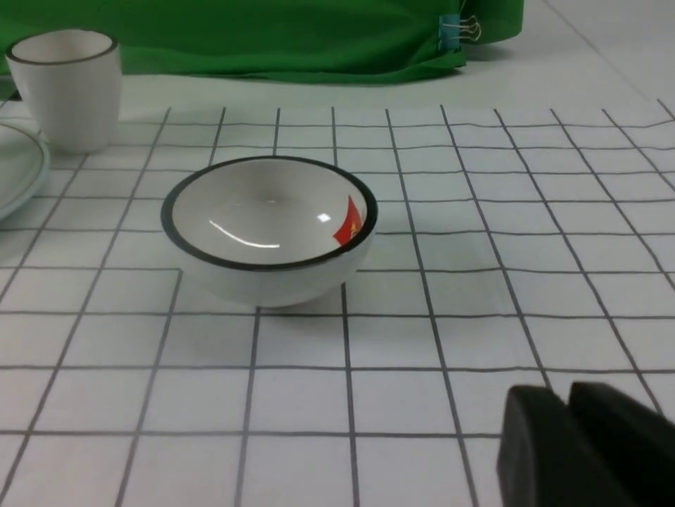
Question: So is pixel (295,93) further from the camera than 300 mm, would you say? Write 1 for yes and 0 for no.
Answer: 1

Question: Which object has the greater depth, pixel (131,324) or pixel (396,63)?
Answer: Pixel (396,63), by depth.

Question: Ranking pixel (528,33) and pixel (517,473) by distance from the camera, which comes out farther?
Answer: It's pixel (528,33).

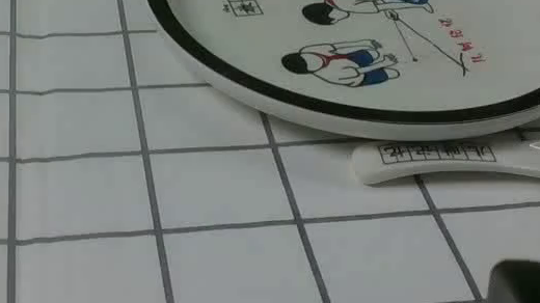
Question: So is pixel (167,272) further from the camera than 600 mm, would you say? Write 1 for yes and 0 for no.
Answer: 0

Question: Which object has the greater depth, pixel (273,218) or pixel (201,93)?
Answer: Pixel (201,93), by depth.

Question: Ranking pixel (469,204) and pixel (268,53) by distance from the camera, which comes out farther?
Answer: It's pixel (268,53).

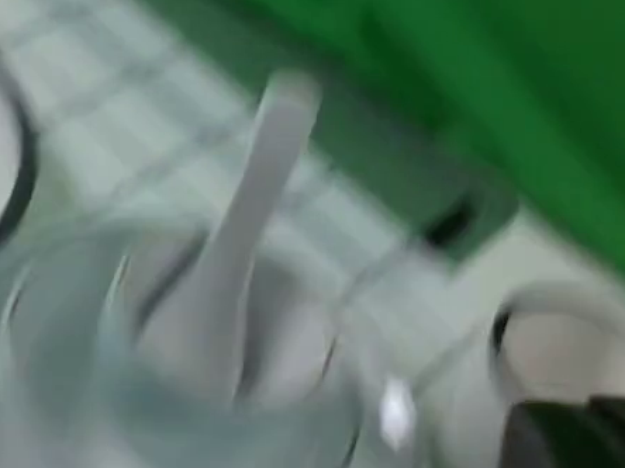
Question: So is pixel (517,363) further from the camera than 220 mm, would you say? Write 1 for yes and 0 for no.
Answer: 1

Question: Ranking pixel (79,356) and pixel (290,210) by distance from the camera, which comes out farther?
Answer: It's pixel (290,210).

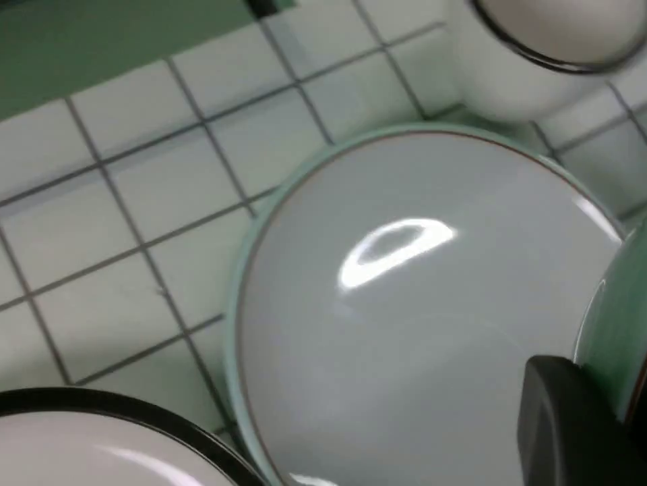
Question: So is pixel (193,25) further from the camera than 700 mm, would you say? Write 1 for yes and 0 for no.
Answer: 0

